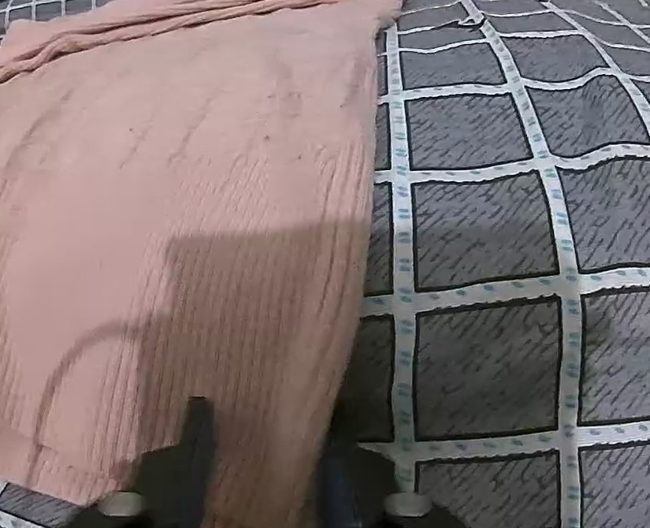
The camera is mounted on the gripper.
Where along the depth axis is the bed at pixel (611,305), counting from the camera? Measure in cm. About 10.3cm from the camera.
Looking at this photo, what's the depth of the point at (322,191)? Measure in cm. Close to 12.8cm.
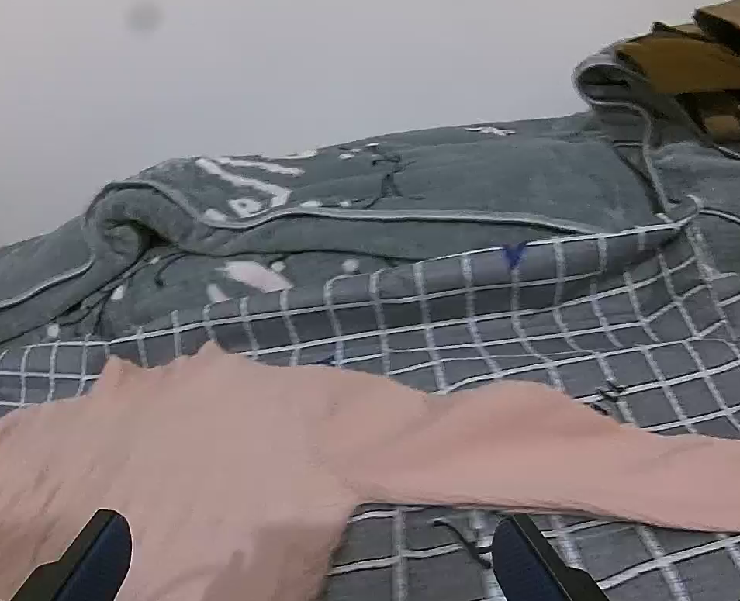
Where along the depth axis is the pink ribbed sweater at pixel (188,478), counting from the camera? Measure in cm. About 28.3cm from the camera.
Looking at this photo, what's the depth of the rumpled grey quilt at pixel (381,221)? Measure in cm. Close to 47.9cm.
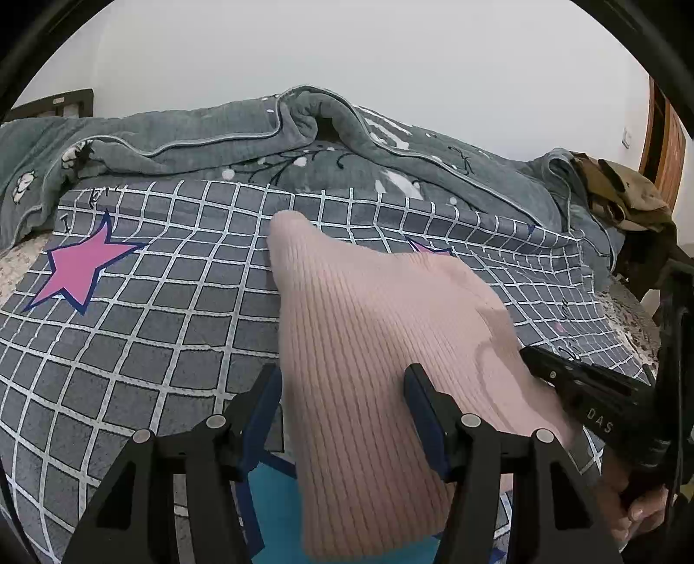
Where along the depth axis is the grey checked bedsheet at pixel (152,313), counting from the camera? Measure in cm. About 18.5cm from the camera.
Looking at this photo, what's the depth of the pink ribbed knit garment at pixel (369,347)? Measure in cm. Close to 13.2cm.
